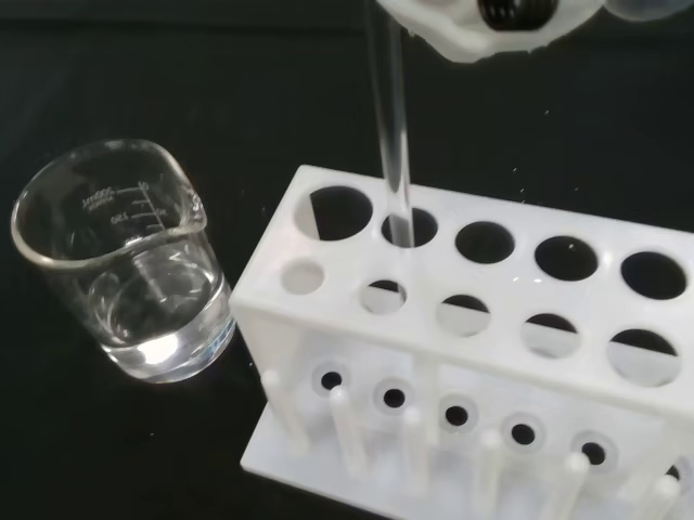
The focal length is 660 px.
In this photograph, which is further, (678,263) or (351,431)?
(351,431)

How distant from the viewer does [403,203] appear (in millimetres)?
259

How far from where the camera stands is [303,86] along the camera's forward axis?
1.465 ft

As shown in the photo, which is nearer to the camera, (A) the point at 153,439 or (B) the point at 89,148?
(B) the point at 89,148

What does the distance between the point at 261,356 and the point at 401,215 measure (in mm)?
81

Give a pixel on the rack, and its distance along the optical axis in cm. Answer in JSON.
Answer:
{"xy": [465, 324], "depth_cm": 31.5}

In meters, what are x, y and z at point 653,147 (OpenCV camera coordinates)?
(0.174, -0.065, 0.384)

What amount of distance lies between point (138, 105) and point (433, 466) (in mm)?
312

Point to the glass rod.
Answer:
[389, 130]

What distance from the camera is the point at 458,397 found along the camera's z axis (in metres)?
0.299

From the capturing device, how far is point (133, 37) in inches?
19.67

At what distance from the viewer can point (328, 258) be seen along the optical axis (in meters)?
0.245

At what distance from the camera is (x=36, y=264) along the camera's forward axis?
0.247 meters

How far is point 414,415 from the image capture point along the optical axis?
0.791ft

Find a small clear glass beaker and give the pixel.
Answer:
[126,260]

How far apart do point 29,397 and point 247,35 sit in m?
0.295

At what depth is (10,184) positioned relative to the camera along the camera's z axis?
41.5 cm

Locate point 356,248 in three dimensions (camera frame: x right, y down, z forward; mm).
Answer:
(2, -5, 247)

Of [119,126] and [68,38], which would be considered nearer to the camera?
[119,126]
